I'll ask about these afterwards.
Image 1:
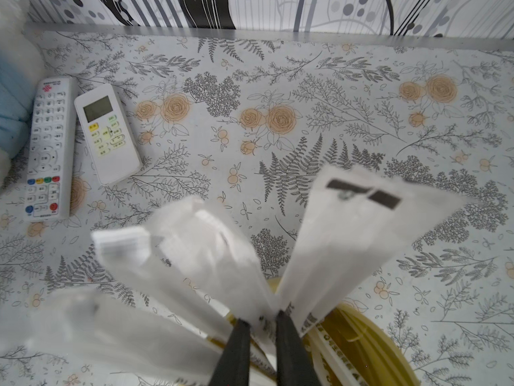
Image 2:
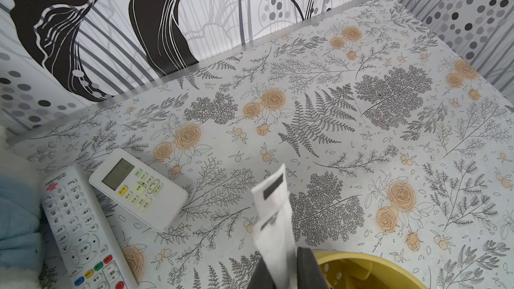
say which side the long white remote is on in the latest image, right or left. Left.
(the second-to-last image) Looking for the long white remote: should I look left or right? Left.
